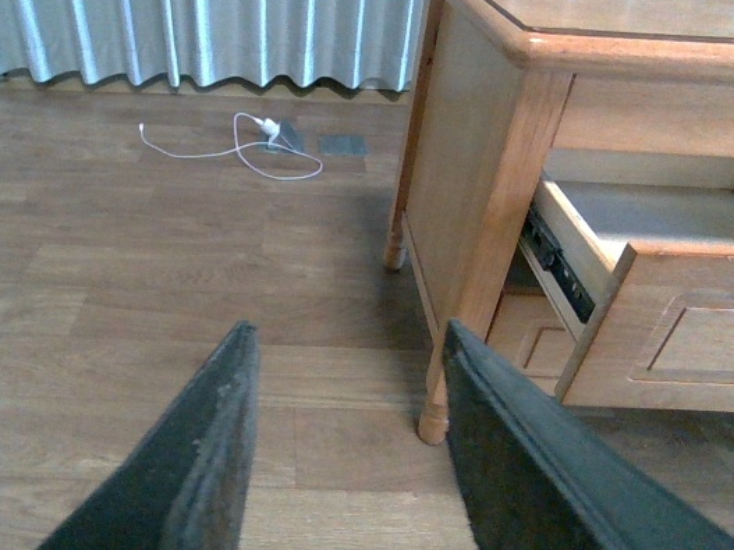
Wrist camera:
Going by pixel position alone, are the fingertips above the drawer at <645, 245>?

no

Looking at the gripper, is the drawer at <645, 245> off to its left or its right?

right

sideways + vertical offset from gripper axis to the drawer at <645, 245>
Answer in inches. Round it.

8 to the right and 4 down

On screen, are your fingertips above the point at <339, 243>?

no

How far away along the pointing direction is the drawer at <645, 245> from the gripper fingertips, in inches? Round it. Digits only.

8

